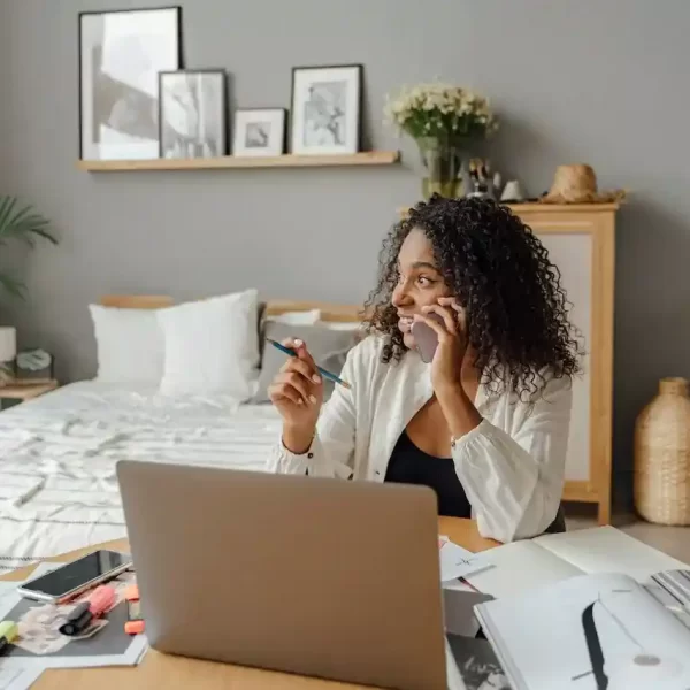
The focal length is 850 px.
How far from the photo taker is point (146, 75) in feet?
12.5

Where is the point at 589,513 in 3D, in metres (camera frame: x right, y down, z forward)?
(0.96, 0.66, 3.37)

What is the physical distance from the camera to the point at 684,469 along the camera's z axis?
10.4 feet

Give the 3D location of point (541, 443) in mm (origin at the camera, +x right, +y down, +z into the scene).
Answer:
(334, 167, 1454)

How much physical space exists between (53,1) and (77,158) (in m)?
0.70

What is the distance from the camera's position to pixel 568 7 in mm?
3402

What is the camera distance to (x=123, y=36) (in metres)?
3.81

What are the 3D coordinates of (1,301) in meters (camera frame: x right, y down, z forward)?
(-1.61, -0.20, 4.00)

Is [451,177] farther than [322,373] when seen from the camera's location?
Yes

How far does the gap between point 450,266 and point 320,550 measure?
80cm

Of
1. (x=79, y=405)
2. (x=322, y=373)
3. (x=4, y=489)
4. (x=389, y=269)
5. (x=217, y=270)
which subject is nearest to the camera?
(x=322, y=373)

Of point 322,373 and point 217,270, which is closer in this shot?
point 322,373

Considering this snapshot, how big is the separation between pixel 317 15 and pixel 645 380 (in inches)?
80.6

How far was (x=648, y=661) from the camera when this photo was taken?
0.85 meters

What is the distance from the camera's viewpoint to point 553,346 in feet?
5.16

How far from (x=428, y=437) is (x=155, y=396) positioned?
1.92 meters

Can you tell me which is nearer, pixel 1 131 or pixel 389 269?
pixel 389 269

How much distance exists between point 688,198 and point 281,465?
8.35ft

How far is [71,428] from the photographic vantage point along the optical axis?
2.84 meters

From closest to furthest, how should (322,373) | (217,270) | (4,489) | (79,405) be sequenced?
(322,373)
(4,489)
(79,405)
(217,270)

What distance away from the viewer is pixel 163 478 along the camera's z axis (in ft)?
2.83

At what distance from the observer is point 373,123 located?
362 centimetres

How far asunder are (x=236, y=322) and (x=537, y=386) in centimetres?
208
